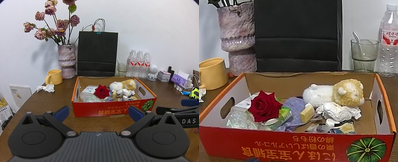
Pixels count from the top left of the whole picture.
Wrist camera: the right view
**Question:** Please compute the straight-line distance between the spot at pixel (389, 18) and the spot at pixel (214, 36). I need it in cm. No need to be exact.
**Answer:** 66

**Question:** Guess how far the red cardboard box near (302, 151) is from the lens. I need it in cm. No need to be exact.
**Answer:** 31

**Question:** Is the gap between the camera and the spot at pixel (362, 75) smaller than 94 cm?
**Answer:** yes

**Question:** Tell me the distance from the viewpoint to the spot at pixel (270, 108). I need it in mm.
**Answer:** 373

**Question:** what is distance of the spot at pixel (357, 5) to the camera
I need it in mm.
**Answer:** 625

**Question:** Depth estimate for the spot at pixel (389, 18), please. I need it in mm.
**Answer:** 574

